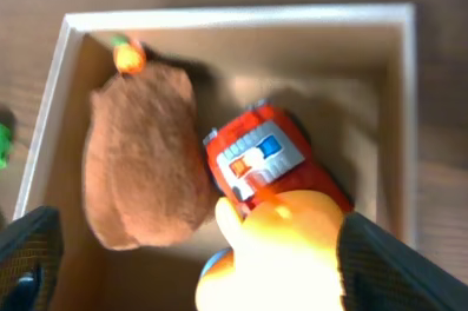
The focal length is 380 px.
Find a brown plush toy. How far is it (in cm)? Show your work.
Location: (146, 185)
Edges: (122, 75), (160, 245)
Size in the image = sqrt((160 - 122)**2 + (245 - 75)**2) = 174 px
True size ~ 9.9 cm
Distance = focal length * true size / size in the image = 380 * 9.9 / 174 = 21.6 cm
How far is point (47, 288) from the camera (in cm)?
9.0
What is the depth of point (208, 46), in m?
0.233
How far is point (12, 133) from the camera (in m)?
0.351
